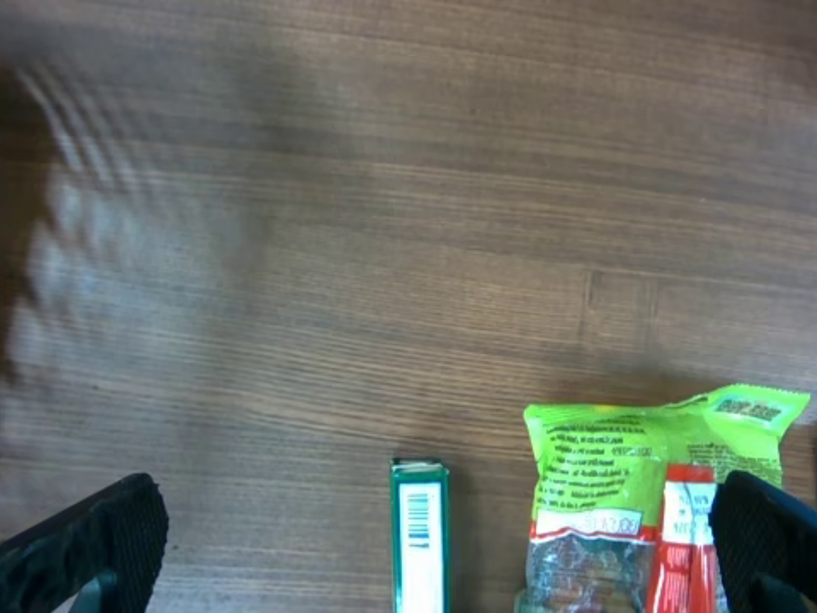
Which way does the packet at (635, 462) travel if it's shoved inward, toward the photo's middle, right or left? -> left
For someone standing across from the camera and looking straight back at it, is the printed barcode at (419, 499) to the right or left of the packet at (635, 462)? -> right
